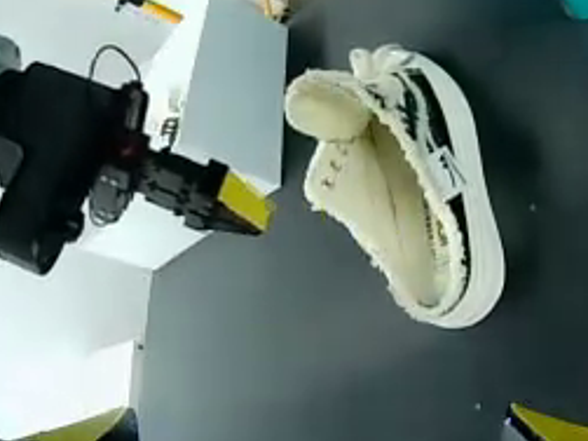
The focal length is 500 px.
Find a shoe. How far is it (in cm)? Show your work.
Position in the image: (385, 167)
Edges: (319, 210), (481, 171)
Apparent size = √((481 − 319)² + (210 − 171)²) = 167 px
True size ≈ 12.3 cm
Depth = focal length × true size ÷ apparent size = 500 × 12.3 ÷ 167 = 36.8 cm
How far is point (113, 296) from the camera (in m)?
1.636
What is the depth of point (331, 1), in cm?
63.1
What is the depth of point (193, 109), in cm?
53.4
